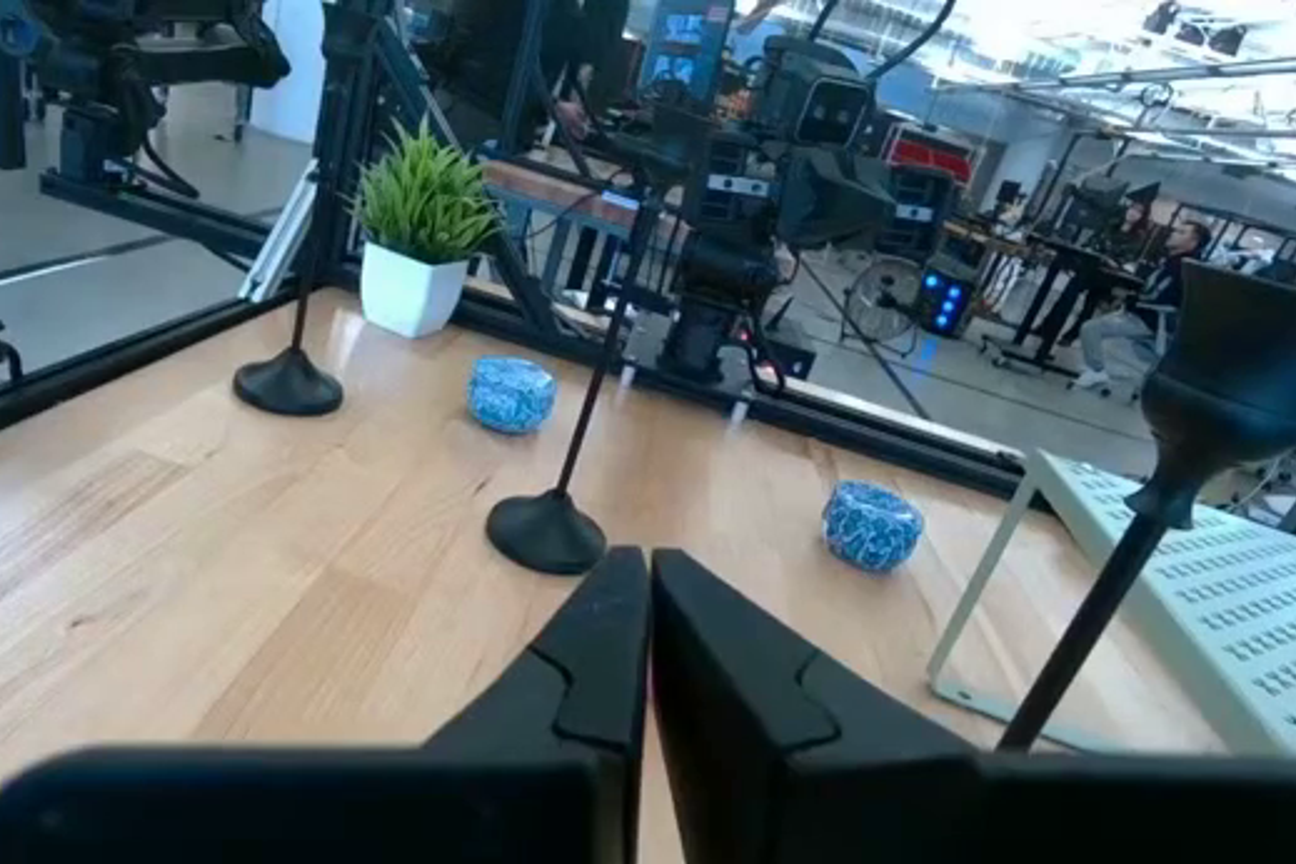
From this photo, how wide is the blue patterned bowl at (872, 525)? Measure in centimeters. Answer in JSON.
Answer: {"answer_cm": 5.9}
